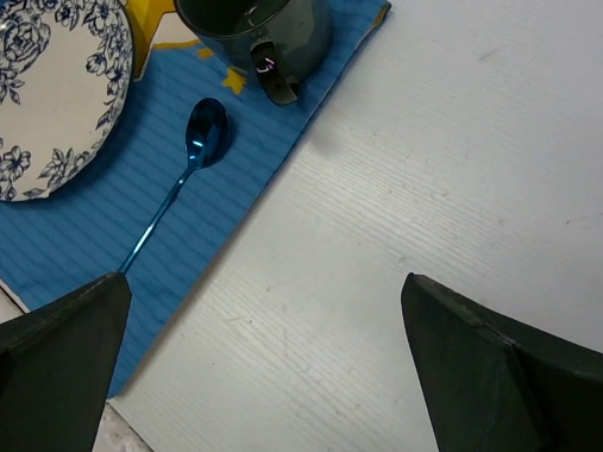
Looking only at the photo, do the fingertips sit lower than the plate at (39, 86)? Yes.
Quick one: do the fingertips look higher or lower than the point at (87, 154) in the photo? In the photo, the fingertips appear lower than the point at (87, 154).
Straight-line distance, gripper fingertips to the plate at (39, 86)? The gap is 37.9 cm.
